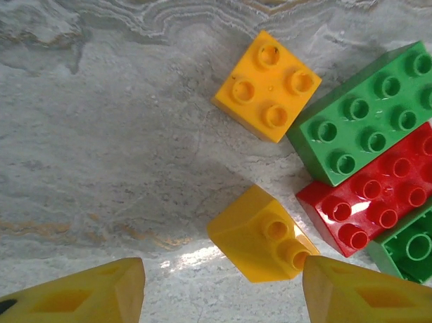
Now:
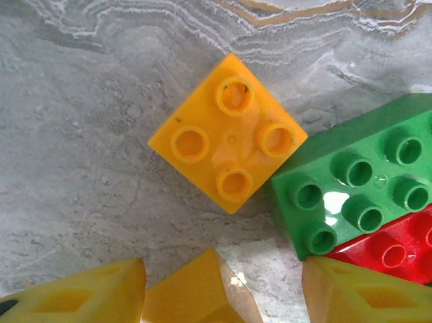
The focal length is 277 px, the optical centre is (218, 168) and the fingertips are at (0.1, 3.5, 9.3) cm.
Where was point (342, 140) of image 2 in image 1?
[345, 87]
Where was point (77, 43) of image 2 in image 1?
[152, 41]
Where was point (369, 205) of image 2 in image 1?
[374, 131]
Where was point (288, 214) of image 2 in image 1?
[315, 148]
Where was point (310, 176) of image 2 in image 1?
[326, 117]
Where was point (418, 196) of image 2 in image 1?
[408, 118]
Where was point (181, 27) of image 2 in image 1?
[219, 21]
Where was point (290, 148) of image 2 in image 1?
[311, 87]
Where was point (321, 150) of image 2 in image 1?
[331, 98]
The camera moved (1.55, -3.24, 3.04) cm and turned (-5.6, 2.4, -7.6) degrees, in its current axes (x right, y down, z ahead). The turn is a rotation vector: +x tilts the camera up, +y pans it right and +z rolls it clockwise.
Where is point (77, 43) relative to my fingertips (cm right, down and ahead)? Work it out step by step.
Same point in image 1: (152, 41)
Lens distortion: small
With the camera's turn undone = (152, 41) rotated by (5.6, -2.4, 7.6) degrees = (156, -4)
Parallax in x = 156 - 77 = 79 px
Pixels from centre = 156 - 218 = -62 px
Depth = (focal length × move right - pixels from centre × move ahead) / parallax = (277 × 1.55 - (-62) × 3.04) / 79 = (429.35 - (-188.48)) / 79 = 617.83 / 79 = 7.8 cm
Right of the camera = (x - centre x) × depth / focal length = (77 - 218) × 7.8 / 277 = -4.0 cm
Down from the camera = (y - centre y) × depth / focal length = (43 - 168) × 7.8 / 277 = -3.5 cm
Offset = (right, down, depth) - fingertips = (-4.0, -3.5, 7.8) - (0.1, 3.5, 9.3) = (-4.1, -7.0, -1.5) cm
Would closing now pinch that exact spot? no
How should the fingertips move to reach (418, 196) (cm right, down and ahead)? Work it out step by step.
Same point in image 1: (408, 118)
Lens distortion: small
With the camera's turn undone = (408, 118) rotated by (5.6, -2.4, 7.6) degrees = (401, 116)
Parallax in y = 116 - 196 = -80 px
Pixels from centre = 116 - 168 = -52 px
Depth = (focal length × move down - pixels from centre × move ahead) / parallax = (277 × (-3.24) - (-52) × 3.04) / (-80) = (-897.48 - (-158.08)) / (-80) = -739.4 / (-80) = 9.2 cm
Right of the camera = (x - centre x) × depth / focal length = (418 - 218) × 9.2 / 277 = 6.6 cm
Down from the camera = (y - centre y) × depth / focal length = (196 - 168) × 9.2 / 277 = 0.9 cm
Offset = (right, down, depth) - fingertips = (6.6, 0.9, 9.2) - (0.1, 3.5, 9.3) = (6.5, -2.6, -0.1) cm
Would closing now pinch that exact spot? no
